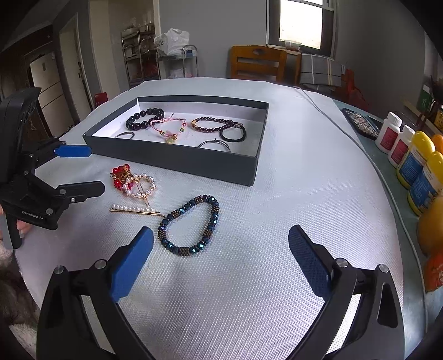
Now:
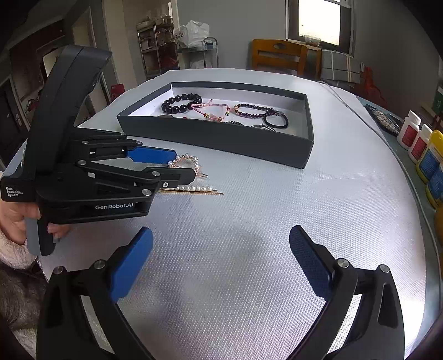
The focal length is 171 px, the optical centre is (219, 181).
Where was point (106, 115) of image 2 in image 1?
[77, 132]
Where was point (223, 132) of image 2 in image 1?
[169, 152]
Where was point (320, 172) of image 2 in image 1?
[273, 188]
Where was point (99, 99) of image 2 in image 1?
[85, 107]
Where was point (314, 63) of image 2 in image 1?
[294, 67]
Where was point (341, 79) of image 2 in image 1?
[321, 82]
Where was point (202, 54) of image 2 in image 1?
[182, 62]
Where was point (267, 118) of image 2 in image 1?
[224, 131]
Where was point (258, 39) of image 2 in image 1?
[237, 46]
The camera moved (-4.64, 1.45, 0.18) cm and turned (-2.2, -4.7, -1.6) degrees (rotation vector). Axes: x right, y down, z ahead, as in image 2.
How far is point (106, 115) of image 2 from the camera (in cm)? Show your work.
Match in image 1: (77, 132)
Lens distortion: too large to triangulate
Depth by eye: about 36.8 cm
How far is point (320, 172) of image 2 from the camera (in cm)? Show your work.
Match in image 1: (273, 188)
Lens distortion: too large to triangulate
Depth by eye: about 18.1 cm
